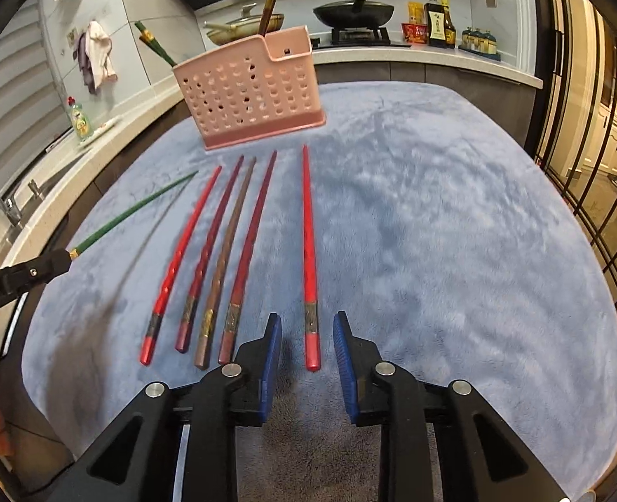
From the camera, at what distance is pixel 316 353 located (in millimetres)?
130

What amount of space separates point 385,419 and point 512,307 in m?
0.120

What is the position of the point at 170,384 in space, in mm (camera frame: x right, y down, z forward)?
(-89, 85, 130)

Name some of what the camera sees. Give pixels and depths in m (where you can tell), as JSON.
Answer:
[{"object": "green chopstick", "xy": [125, 215]}, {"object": "red chopstick", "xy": [308, 249], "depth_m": 0.178}, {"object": "holder", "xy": [252, 93], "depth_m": 0.278}, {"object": "blue cloth", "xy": [450, 229], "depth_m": 0.168}]

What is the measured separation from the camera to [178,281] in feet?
0.609

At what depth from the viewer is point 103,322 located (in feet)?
0.564

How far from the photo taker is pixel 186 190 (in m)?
0.278

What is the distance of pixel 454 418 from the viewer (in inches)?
2.11

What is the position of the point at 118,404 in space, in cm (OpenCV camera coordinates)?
(-13.8, 11.0, 12.1)

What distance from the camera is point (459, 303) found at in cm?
13.1

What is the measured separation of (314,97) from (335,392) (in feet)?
1.072

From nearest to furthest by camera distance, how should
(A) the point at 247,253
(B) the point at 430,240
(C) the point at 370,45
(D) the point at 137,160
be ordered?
(B) the point at 430,240 → (A) the point at 247,253 → (D) the point at 137,160 → (C) the point at 370,45

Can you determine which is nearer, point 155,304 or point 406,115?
point 155,304

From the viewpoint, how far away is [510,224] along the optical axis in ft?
0.526

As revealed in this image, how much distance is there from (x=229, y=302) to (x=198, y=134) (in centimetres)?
39.4

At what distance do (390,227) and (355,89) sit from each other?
1.297ft

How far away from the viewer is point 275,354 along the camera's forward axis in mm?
94

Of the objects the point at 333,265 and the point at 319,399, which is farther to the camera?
the point at 333,265
